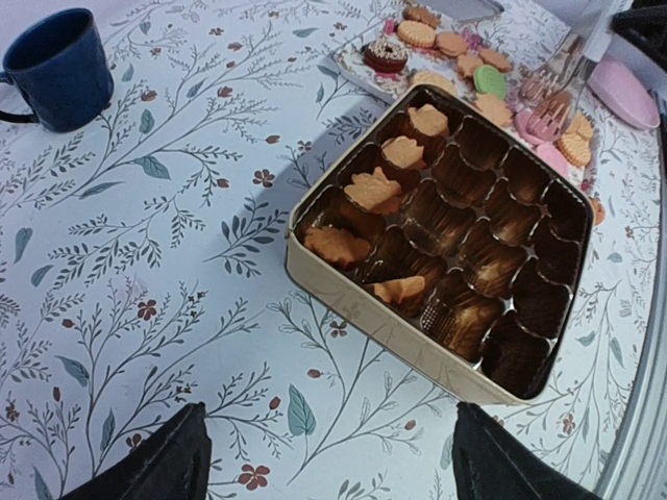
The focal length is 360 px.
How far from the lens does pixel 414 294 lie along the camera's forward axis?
0.197 meters

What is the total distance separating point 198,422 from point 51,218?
243mm

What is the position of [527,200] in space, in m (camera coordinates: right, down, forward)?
(0.161, -0.036, 0.257)

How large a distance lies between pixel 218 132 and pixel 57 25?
0.199m

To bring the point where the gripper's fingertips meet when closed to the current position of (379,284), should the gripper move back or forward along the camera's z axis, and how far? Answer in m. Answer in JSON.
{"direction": "forward", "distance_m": 0.103}

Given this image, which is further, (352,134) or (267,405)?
(352,134)

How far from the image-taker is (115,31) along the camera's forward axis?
0.322m

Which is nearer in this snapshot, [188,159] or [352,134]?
[188,159]

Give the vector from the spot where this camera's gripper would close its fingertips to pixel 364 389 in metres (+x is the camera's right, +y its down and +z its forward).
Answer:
(0.021, 0.040, 0.119)

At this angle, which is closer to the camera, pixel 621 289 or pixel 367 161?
pixel 367 161

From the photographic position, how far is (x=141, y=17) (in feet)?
1.106

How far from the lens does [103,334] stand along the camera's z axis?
0.200 meters

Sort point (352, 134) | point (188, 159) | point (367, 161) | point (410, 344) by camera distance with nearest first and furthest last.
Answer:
1. point (410, 344)
2. point (367, 161)
3. point (188, 159)
4. point (352, 134)

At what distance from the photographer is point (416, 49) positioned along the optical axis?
358 mm

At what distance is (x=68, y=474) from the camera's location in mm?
156

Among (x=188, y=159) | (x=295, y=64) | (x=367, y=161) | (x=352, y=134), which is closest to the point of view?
(x=367, y=161)

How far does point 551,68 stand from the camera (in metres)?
0.290

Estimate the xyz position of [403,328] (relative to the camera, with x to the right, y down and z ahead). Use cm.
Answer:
(3.9, 4.4, 18.0)

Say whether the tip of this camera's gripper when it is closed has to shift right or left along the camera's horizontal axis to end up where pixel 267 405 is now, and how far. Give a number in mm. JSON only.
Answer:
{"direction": "left", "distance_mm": 39}

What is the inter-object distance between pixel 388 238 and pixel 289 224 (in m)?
0.059

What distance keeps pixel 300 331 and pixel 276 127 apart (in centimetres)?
16.9

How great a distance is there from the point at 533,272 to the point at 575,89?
21.7 cm

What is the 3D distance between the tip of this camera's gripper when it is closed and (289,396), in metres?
0.121

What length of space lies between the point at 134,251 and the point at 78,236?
0.174 ft

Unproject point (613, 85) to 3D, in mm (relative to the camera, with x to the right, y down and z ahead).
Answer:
(496, -279, 442)

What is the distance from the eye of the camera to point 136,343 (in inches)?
7.95

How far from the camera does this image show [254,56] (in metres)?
0.321
